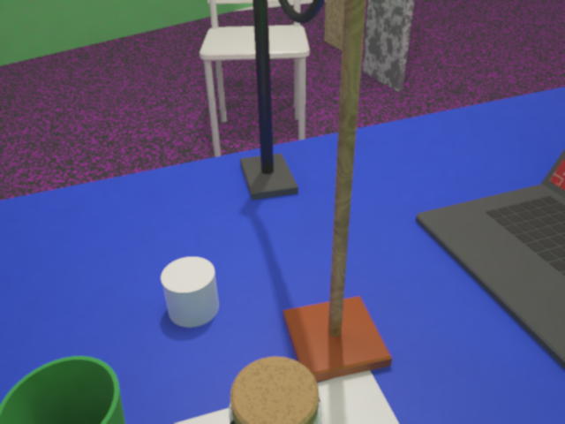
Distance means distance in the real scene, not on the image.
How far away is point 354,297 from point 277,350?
0.103 metres

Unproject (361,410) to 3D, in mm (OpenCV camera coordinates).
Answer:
(71, 177, 426)

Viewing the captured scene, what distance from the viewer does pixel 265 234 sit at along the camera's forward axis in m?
0.643

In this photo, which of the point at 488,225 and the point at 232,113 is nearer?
the point at 488,225

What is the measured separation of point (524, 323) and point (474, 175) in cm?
32.2

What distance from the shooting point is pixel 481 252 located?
1.921 feet

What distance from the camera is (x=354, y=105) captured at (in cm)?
34.0

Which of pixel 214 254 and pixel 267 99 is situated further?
pixel 267 99

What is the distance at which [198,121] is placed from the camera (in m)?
2.469

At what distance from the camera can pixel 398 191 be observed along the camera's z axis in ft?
2.381

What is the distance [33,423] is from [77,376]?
4.1 cm

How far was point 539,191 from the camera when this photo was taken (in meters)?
0.696

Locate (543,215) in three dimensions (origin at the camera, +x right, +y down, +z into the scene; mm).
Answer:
(352, 4, 645)

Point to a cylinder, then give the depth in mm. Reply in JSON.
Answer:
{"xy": [191, 291], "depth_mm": 483}

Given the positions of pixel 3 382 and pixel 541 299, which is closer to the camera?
pixel 3 382

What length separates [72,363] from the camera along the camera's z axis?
339mm

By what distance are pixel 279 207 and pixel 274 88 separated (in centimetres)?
226.0

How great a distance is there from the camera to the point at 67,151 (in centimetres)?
221.8
